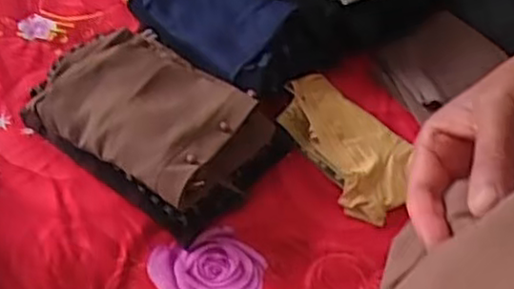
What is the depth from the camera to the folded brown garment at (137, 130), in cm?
98.4
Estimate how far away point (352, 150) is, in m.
0.987
